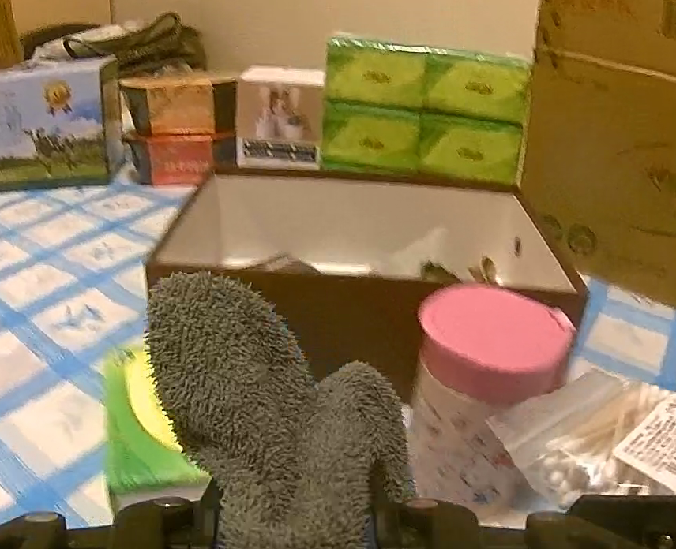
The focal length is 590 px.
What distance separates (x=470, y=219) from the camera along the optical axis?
65.2 centimetres

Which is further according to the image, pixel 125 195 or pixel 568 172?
pixel 125 195

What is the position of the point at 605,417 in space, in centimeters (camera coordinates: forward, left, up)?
(18.9, -9.5, -4.8)

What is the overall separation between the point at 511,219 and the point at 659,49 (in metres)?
0.269

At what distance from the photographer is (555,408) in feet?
0.655

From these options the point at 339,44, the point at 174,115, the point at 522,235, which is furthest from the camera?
the point at 174,115

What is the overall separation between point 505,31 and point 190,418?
1.255m

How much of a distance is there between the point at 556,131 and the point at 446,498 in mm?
488

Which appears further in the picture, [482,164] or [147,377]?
[482,164]

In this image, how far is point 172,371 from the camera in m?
0.130

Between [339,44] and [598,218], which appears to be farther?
[339,44]

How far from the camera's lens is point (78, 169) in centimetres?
89.5

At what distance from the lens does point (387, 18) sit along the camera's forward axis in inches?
51.63

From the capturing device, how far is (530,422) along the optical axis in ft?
0.635

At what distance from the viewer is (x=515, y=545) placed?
8.8 centimetres

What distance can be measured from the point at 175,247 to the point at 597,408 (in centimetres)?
39.8

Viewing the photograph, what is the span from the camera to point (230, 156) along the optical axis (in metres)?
0.915

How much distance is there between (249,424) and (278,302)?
1.006ft

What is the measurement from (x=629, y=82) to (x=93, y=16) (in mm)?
1745

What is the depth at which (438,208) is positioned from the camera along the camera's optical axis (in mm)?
649

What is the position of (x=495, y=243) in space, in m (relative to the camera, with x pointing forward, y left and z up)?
(0.658, -0.180, 0.038)

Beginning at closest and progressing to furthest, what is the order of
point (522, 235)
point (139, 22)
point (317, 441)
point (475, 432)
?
point (317, 441) → point (475, 432) → point (522, 235) → point (139, 22)

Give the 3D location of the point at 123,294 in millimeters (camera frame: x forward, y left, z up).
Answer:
(609, 231, -19)
